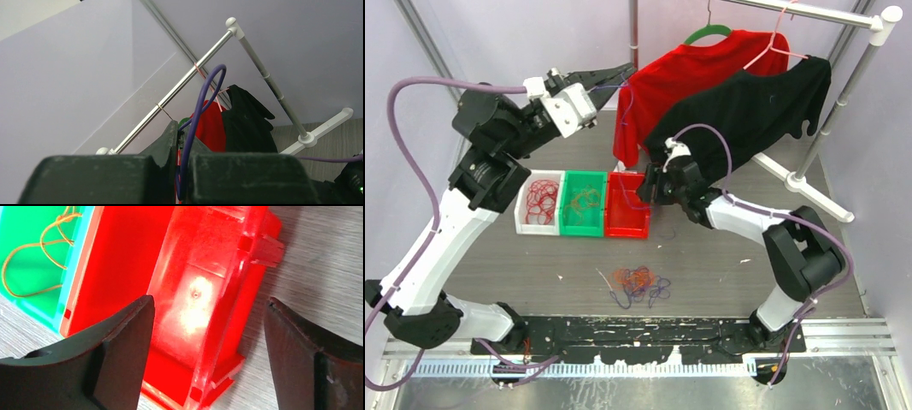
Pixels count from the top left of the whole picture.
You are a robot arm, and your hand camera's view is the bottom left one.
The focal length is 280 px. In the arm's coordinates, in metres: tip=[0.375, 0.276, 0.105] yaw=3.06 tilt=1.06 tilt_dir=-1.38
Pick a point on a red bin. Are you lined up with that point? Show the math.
Red bin: pixel (128, 238)
Where the gripper would land, going straight down: (214, 302)
Error right in the picture ≈ -0.087 m
Error up in the picture ≈ 0.050 m
Picture right, in the arm's axes = (cos(yaw), sin(yaw)) = (cos(3.06), sin(3.06)) = (-0.997, 0.082)
Picture up, in the arm's axes = (-sin(yaw), cos(yaw)) = (-0.082, -0.997)
Move = error right · picture right + error up · picture up = -0.087 · (-0.997, 0.082) + 0.050 · (-0.082, -0.997) = (0.083, -0.057) m
Target = tip + move = (0.375, 0.276) + (0.083, -0.057) = (0.458, 0.219) m
Distance to move = √(0.083² + (-0.057)²) = 0.101 m
Lined up (within 0.02 m)? 0.101 ≥ 0.02, so no
